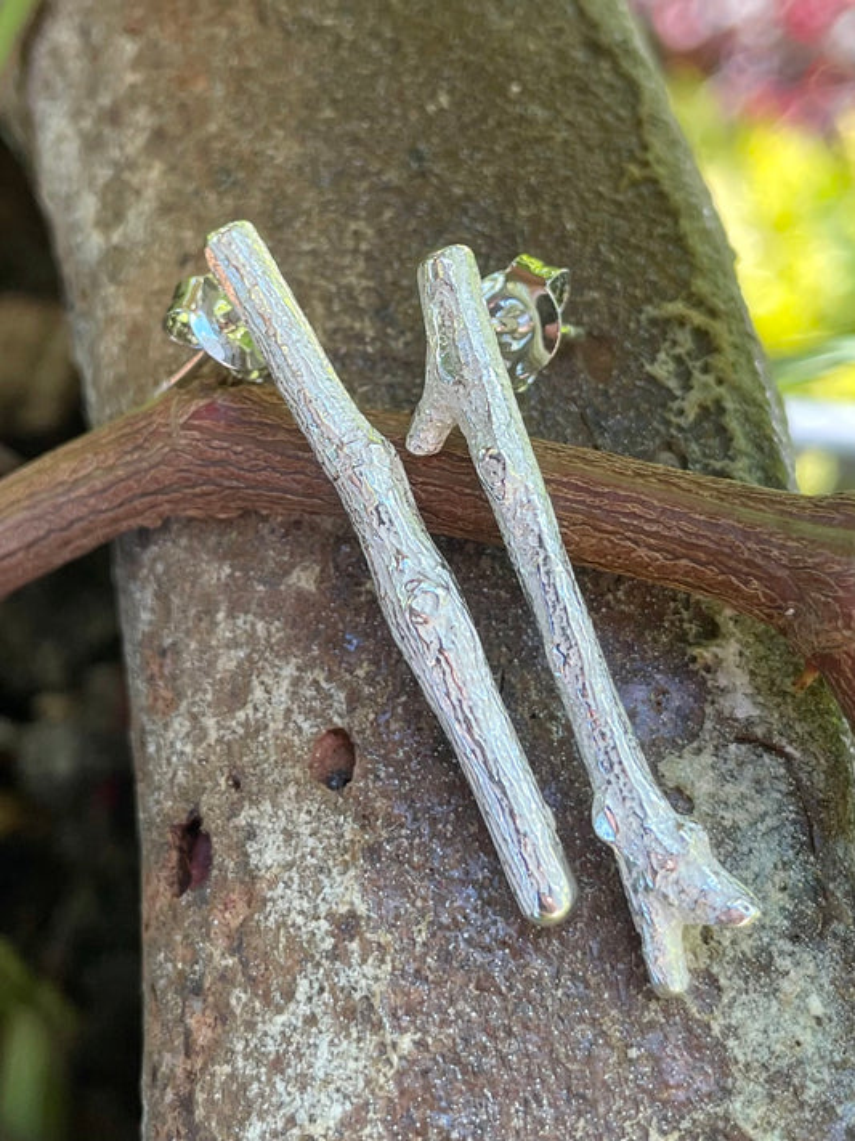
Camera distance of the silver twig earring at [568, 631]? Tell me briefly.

About 6.7 cm.

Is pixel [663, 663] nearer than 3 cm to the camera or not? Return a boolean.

false

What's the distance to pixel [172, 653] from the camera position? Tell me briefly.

7.9 cm or so.

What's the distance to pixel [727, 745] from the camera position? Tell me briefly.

Roughly 7.2 cm.

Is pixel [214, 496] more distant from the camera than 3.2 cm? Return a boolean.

true

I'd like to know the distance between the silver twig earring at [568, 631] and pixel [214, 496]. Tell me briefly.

Straight line: 2.0 cm.

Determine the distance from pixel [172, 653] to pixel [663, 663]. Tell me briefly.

2.4 cm or so.

